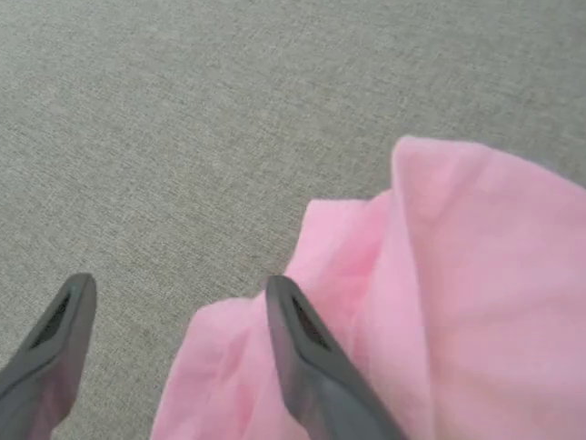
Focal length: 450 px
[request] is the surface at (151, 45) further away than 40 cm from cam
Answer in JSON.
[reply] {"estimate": false}
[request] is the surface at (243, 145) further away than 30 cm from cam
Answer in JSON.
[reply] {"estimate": false}
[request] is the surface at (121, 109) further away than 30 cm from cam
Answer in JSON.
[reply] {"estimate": false}
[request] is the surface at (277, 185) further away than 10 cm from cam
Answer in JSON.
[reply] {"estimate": true}
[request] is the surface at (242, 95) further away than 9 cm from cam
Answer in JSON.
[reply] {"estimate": true}
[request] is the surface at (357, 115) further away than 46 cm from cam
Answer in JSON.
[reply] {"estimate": false}
